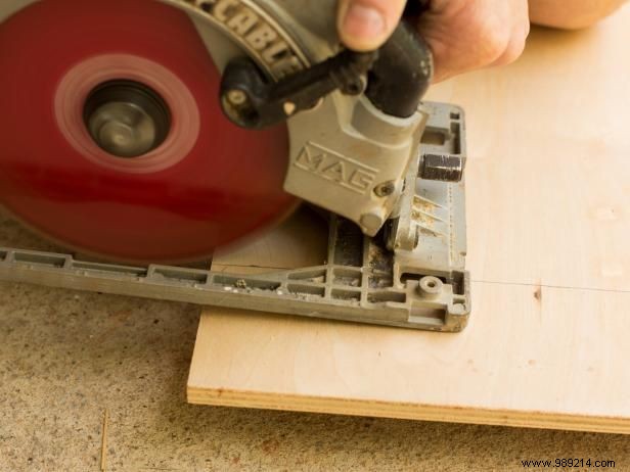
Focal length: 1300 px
The black rubber grip is roughly 32 mm across.
The screw on saw base at 442,168 is approximately 18 mm in width.
End to end, the depth adjustment lever spans about 83 mm.
Of the screw on saw base at 442,168 and the depth adjustment lever, the one in front from the camera's view is the depth adjustment lever.
